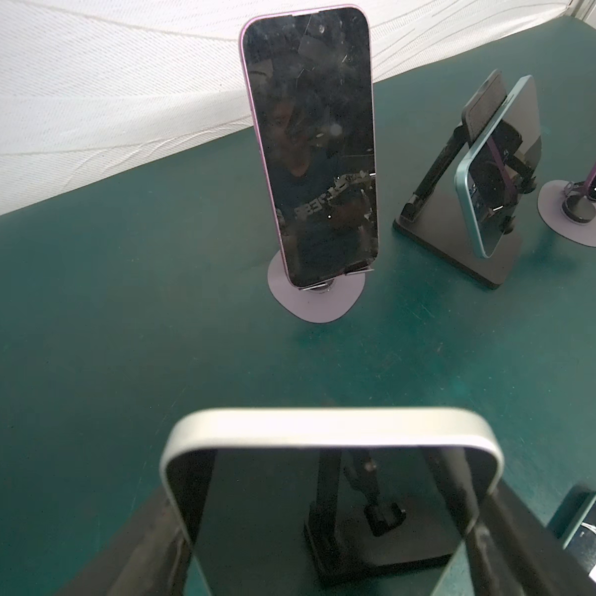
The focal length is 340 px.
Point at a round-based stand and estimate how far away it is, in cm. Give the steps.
Pixel: (321, 305)
Edges: (268, 280), (354, 302)
Size in pixels = sqrt((354 - 268)^2 + (302 - 280)^2) = 89 px
True size ≈ 7.8 cm
Distance from the camera = focal length * true size / size in pixels = 340 * 7.8 / 89 = 29.8 cm
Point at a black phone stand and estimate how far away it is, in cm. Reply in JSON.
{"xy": [420, 537], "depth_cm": 7.9}
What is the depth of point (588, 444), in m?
0.25
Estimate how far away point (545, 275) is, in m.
0.32
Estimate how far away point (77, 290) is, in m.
0.28
